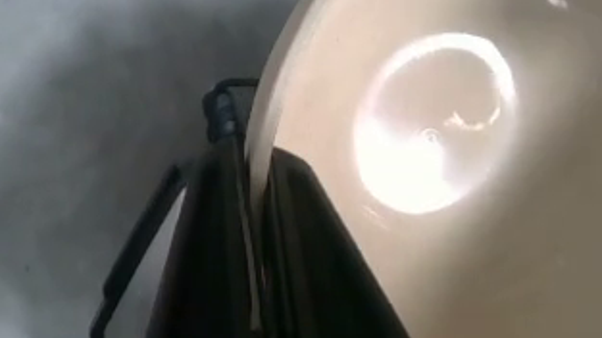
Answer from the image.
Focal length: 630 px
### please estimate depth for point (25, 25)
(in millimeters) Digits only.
604

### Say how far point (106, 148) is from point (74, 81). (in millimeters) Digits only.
77

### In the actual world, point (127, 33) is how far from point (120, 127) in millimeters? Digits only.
97

